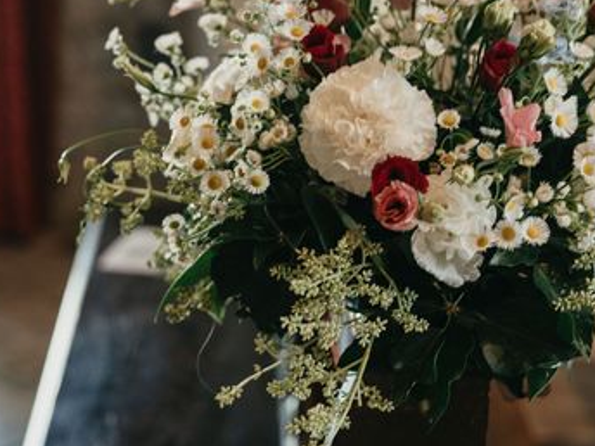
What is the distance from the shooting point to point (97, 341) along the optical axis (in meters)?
2.37

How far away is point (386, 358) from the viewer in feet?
3.83

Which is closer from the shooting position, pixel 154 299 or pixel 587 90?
pixel 587 90

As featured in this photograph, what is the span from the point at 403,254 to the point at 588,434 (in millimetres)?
2383

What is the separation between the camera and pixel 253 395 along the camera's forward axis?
2.19 metres

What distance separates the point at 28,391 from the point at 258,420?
1615 mm

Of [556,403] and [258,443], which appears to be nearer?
[258,443]

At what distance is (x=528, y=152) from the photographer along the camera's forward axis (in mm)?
1091

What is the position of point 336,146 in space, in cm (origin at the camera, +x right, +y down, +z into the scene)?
(3, -6, 110)

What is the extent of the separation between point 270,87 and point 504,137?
206mm

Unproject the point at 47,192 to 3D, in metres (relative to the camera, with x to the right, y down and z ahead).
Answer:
(-0.89, -0.11, 4.81)

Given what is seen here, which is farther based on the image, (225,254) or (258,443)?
(258,443)

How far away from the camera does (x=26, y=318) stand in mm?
4081

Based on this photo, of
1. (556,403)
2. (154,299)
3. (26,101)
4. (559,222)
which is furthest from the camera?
(26,101)

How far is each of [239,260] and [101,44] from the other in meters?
3.58

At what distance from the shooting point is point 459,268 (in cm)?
110

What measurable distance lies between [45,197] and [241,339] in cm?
254

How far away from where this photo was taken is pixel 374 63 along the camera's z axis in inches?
43.7

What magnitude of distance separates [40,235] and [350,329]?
3699mm

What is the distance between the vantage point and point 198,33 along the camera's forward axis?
14.0ft

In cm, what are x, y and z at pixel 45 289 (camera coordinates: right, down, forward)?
(-80, 21, 432)

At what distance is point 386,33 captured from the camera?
47.9 inches

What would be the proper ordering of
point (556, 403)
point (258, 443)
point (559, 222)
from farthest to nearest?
point (556, 403)
point (258, 443)
point (559, 222)
